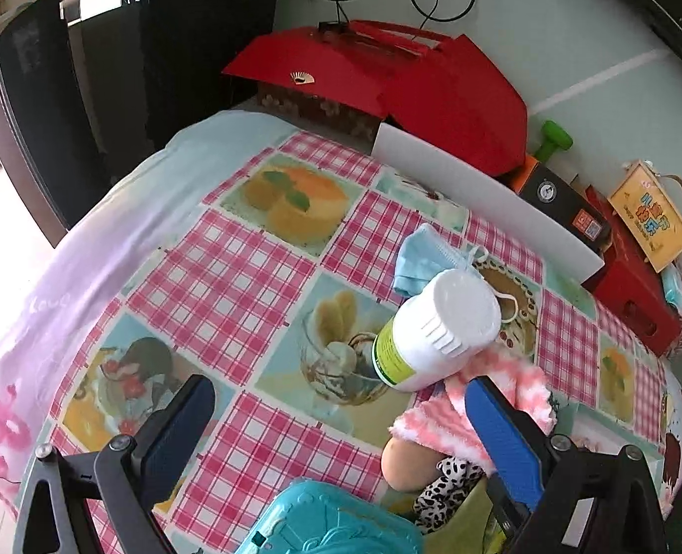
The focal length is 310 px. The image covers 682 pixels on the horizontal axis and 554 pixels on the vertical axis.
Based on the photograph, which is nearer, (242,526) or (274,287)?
(242,526)

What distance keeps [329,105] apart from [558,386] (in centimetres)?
57.6

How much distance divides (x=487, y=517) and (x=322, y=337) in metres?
0.193

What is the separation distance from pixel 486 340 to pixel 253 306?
17.6 centimetres

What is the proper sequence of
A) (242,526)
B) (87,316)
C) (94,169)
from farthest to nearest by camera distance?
1. (94,169)
2. (87,316)
3. (242,526)

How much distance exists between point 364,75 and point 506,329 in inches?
16.27

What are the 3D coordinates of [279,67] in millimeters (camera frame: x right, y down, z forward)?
(-102, -354, 418)

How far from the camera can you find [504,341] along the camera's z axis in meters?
0.273

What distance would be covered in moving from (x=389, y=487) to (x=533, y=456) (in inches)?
6.58

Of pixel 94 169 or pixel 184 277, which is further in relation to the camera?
pixel 94 169

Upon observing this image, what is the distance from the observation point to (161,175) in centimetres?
29.2

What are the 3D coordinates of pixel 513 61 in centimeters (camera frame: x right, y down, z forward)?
(35.2, -44.5, 43.3)

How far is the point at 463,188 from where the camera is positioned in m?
0.394

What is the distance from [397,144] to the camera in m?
0.399

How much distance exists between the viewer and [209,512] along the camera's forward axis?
150 mm

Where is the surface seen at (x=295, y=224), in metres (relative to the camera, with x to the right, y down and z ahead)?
(-0.044, -0.051, 0.292)

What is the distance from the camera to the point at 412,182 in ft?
1.194

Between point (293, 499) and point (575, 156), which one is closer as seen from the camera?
point (293, 499)

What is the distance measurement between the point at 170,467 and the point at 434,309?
0.138m

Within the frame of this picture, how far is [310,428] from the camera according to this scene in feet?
0.658

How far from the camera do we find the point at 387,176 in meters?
0.360

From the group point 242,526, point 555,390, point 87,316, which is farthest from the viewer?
point 555,390

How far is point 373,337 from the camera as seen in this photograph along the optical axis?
9.88 inches
